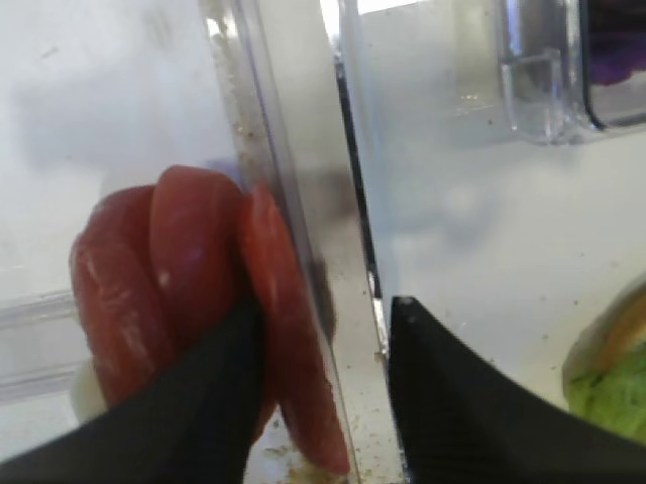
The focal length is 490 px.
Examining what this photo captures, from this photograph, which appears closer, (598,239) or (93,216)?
(93,216)

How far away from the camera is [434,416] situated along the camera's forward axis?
0.082 meters

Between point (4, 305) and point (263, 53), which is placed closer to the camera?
point (263, 53)

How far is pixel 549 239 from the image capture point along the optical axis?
16.8 cm

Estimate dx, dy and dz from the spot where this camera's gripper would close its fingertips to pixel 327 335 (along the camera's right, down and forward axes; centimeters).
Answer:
(0.0, 1.4, 5.7)

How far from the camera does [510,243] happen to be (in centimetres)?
16.8

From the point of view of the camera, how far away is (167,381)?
8.0 centimetres

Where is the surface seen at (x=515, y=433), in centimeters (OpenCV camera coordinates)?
(2.4, 2.7, 6.3)

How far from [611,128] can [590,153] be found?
0.188 ft

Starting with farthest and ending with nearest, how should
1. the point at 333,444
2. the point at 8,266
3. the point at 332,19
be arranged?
the point at 8,266 > the point at 332,19 > the point at 333,444

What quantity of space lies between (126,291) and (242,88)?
73 mm

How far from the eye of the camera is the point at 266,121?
15.6 cm

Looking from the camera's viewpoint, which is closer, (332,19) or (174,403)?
(174,403)

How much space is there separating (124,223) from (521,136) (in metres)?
0.121

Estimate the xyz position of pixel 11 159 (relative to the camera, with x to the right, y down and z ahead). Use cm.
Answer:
(-10.0, -1.9, 15.9)

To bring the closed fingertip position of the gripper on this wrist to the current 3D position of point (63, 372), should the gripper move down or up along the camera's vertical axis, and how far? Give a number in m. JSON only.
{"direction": "down", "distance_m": 0.028}

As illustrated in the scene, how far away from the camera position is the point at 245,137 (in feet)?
0.519

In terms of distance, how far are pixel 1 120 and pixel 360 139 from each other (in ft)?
0.370

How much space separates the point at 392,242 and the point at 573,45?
8.3 cm

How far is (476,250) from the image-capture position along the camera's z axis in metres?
0.168

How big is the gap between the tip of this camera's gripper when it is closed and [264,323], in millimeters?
19

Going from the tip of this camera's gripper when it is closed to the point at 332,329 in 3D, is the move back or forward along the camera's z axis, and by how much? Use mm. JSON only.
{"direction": "forward", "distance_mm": 56}

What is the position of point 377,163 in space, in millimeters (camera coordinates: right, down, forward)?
(17, -18, 160)

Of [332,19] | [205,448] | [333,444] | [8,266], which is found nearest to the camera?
[205,448]

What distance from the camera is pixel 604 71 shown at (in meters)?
0.142

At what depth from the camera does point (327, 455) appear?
12.2 centimetres

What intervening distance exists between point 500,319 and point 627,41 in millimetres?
95
